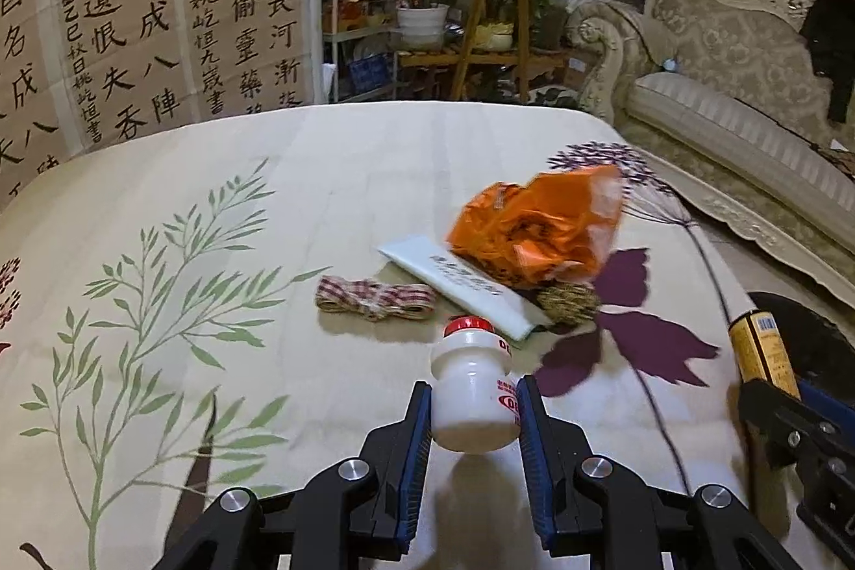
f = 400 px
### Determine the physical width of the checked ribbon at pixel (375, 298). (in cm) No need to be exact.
2 centimetres

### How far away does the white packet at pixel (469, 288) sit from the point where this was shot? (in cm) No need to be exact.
18 centimetres

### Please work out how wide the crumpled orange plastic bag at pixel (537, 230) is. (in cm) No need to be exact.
5 centimetres

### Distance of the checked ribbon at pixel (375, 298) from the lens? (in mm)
173 millimetres

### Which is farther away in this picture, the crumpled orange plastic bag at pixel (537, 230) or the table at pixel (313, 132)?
The table

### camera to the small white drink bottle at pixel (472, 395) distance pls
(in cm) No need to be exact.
11 centimetres

